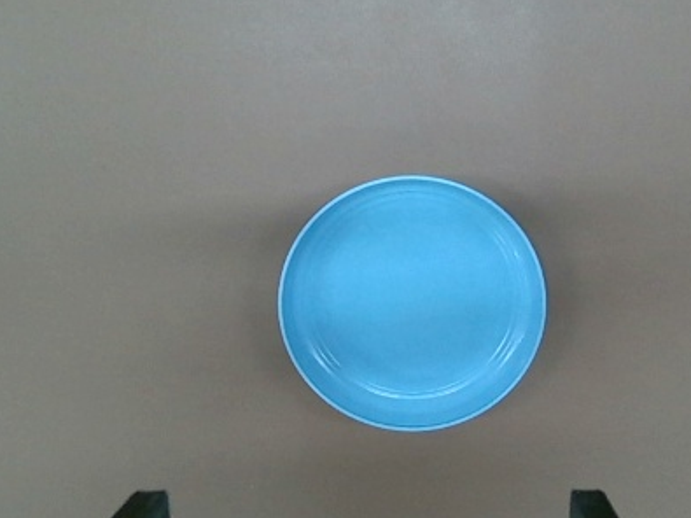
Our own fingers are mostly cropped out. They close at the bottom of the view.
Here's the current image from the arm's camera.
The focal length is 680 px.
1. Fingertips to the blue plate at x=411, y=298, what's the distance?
35.4 cm
